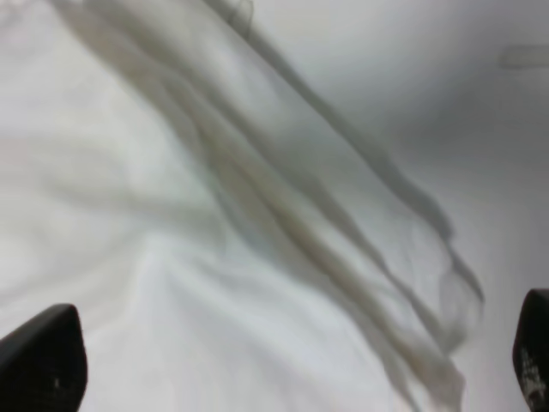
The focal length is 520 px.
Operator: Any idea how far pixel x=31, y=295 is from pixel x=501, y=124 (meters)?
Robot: 0.246 m
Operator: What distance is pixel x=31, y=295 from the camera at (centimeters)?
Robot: 25.2 cm
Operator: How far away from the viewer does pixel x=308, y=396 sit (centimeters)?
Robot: 27.3 cm
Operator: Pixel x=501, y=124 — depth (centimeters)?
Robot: 26.6 cm
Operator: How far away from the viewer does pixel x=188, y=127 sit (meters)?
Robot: 0.244 m
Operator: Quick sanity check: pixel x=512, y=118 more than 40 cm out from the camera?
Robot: No
